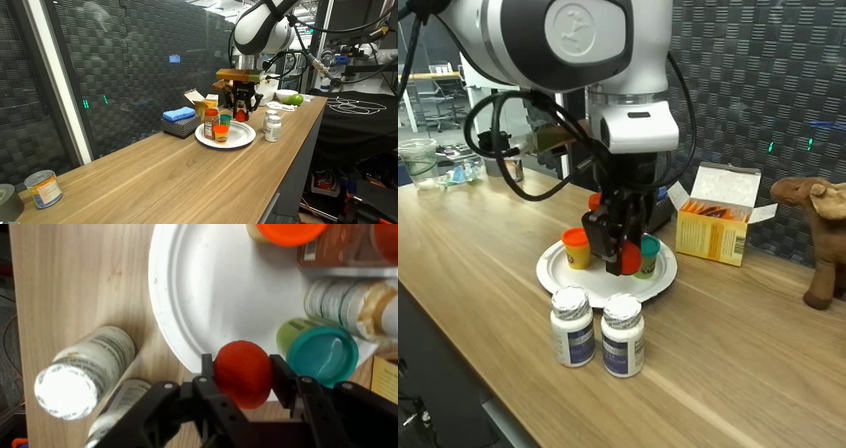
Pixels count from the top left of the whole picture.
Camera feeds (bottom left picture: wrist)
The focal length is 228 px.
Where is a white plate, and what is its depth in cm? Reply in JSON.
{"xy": [205, 292], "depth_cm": 20.7}
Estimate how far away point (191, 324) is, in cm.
20.9
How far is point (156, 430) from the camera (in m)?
0.097
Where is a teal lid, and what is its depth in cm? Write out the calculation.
Location: (321, 354)
Edge pixels: (294, 340), (355, 367)
Size in pixels = sqrt((355 - 294)^2 + (367 - 340)^2) = 67 px
Physical size: about 5.0 cm
Distance = focal length * physical size / size in pixels = 228 * 5.0 / 67 = 17.0 cm
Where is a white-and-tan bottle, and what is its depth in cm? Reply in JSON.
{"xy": [345, 307], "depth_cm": 14.9}
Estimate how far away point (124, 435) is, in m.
0.085
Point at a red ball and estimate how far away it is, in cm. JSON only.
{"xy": [243, 376], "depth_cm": 14.1}
